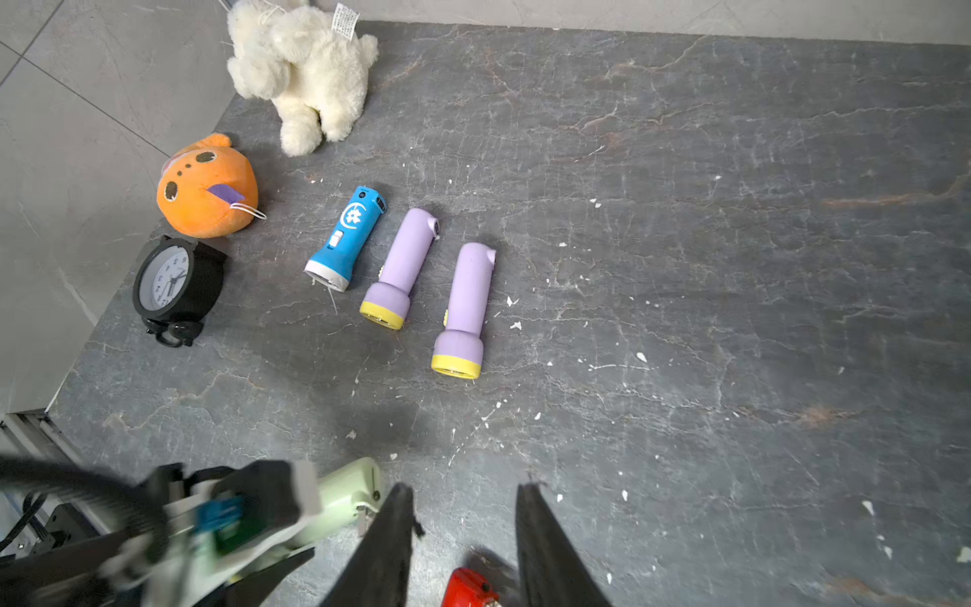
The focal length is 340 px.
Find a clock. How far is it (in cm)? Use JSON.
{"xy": [177, 287], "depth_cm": 43.7}
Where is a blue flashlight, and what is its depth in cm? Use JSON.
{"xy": [328, 268], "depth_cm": 36.3}
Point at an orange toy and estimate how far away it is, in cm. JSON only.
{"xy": [207, 186], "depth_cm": 39.8}
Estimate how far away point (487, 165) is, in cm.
39.1
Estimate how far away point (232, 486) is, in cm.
16.5
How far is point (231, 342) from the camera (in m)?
0.423
